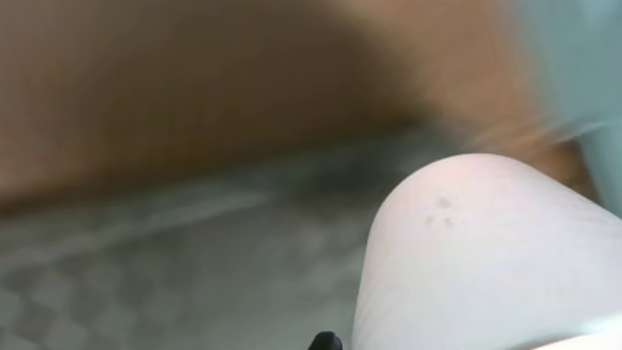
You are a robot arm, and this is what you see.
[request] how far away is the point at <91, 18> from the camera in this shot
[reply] 0.194 meters
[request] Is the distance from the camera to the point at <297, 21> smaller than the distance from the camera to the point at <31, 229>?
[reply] no
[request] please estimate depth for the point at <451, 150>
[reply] 0.209 meters
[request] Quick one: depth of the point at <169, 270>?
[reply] 0.184 meters
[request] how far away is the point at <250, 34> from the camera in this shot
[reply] 0.203 meters
